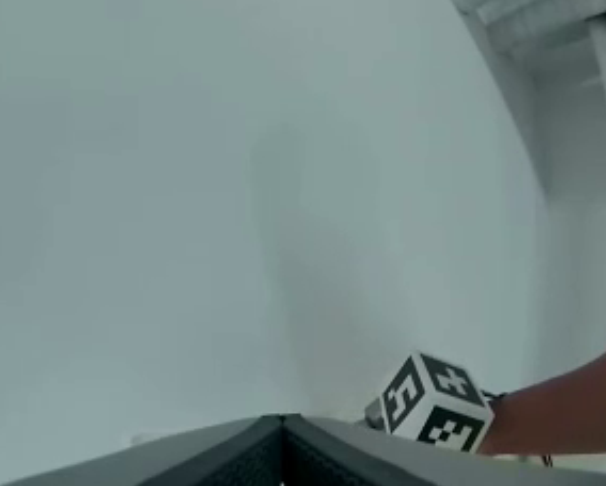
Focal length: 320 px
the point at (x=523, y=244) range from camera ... 27.4 inches
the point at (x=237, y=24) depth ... 14.3 inches
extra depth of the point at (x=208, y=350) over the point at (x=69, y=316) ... 2.6 inches
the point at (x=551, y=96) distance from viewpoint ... 31.4 inches
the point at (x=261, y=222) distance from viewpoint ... 14.3 inches
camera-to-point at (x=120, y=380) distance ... 10.8 inches
